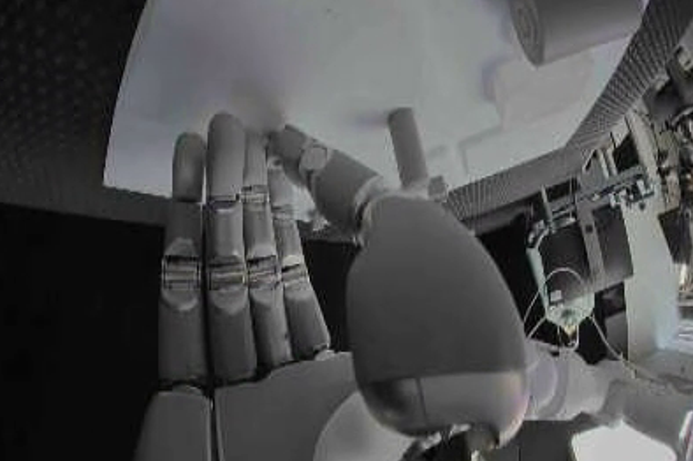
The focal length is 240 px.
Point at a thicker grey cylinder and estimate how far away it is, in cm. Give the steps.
Pixel: (410, 157)
Endpoints: (399, 108), (415, 184)
Span in pixels = √((415 - 399)² + (184 - 108)²) = 78 px
Actual span ≈ 3.8 cm
Depth = focal length × actual span / span in pixels = 240 × 3.8 / 78 = 11.7 cm
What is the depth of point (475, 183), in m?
0.34
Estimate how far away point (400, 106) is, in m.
0.14
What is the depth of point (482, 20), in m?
0.09
